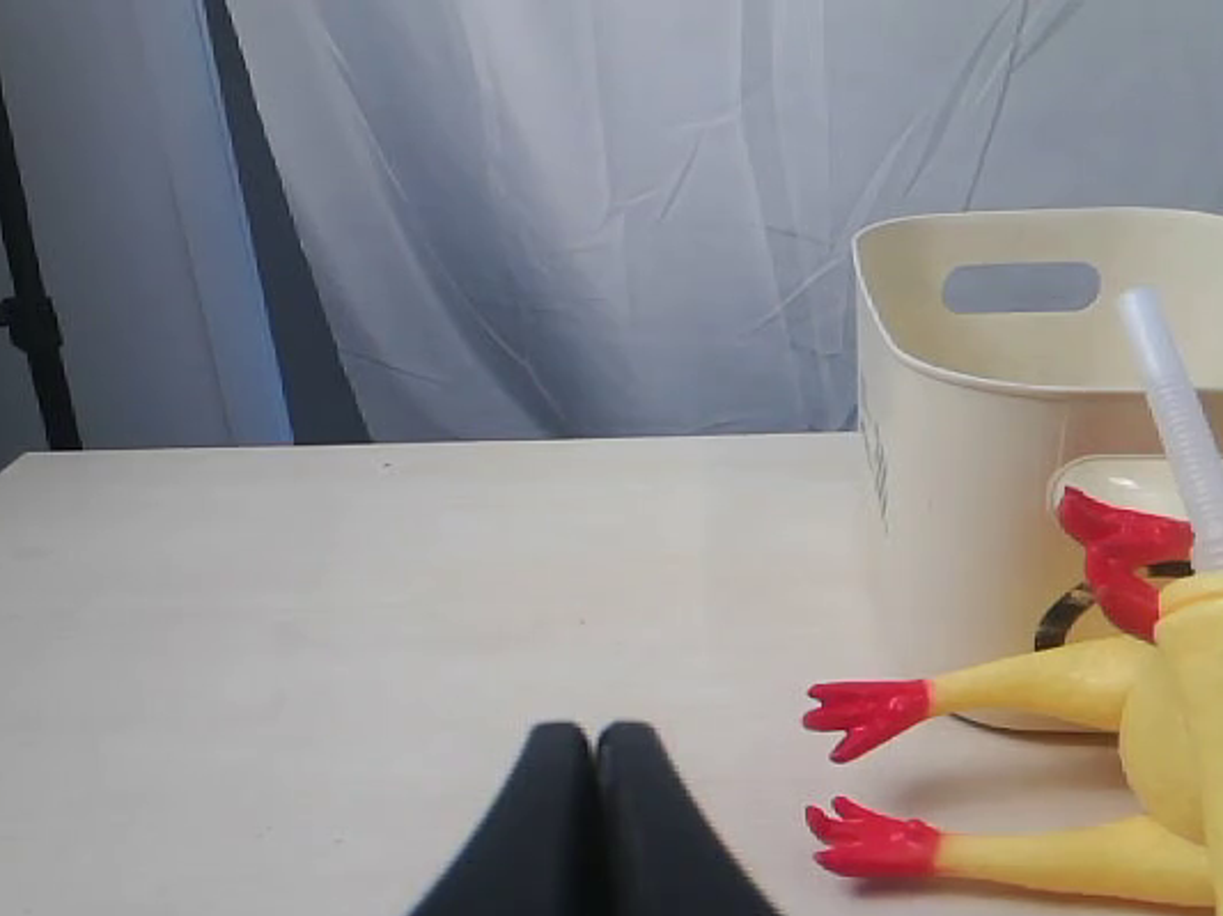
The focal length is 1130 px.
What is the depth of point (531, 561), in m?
0.561
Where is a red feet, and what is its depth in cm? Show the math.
Location: (863, 715)
Edge pixels: (804, 724), (923, 719)
Span in pixels = √((923 − 804)² + (724 − 719)²) = 119 px
True span ≈ 3.9 cm
Distance = focal length × true span ÷ span in pixels = 1130 × 3.9 ÷ 119 = 37.0 cm
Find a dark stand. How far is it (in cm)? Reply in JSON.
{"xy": [14, 230], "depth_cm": 75.3}
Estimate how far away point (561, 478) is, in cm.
64.0
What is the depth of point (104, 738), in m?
0.455
